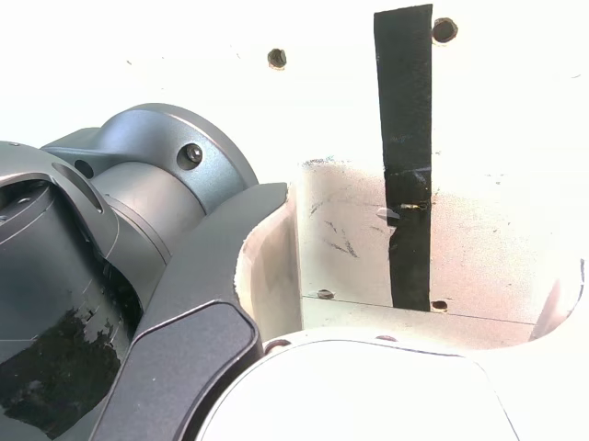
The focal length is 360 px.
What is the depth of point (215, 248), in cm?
8.9
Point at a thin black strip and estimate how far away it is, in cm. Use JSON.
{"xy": [401, 29], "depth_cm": 13.1}
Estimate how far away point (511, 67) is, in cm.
12.6
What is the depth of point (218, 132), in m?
0.178
